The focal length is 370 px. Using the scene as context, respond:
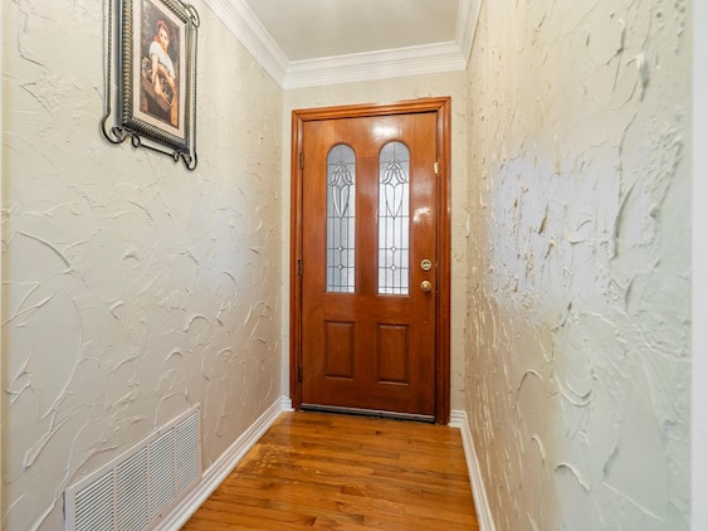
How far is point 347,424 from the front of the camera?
2.41 metres

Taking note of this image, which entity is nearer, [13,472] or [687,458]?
[687,458]

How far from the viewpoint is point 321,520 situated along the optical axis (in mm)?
1536

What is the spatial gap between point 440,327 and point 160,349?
168 cm

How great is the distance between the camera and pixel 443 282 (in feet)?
7.97

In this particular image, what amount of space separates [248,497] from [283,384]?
981 millimetres

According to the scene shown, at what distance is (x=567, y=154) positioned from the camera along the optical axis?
69 cm

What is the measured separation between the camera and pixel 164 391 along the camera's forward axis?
140cm

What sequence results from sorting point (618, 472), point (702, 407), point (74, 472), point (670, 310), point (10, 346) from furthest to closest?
point (74, 472), point (10, 346), point (618, 472), point (670, 310), point (702, 407)

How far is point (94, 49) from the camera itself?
1.06 metres

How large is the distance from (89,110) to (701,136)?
4.40 feet

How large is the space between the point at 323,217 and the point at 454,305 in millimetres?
1046

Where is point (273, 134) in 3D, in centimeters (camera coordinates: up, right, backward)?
(87, -54, -244)

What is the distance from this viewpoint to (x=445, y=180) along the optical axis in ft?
7.93

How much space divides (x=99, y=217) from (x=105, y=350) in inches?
16.4

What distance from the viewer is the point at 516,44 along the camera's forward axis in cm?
104

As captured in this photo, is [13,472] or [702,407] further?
[13,472]

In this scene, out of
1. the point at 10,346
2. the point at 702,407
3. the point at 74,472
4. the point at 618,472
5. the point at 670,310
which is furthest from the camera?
the point at 74,472

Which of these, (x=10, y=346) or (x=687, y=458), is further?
(x=10, y=346)

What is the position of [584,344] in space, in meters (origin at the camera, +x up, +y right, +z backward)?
(-0.13, 0.37, -0.62)

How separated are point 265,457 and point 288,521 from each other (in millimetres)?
515

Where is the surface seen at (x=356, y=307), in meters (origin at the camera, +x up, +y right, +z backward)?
(-0.29, 0.01, -2.54)

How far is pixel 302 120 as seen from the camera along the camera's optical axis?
102 inches
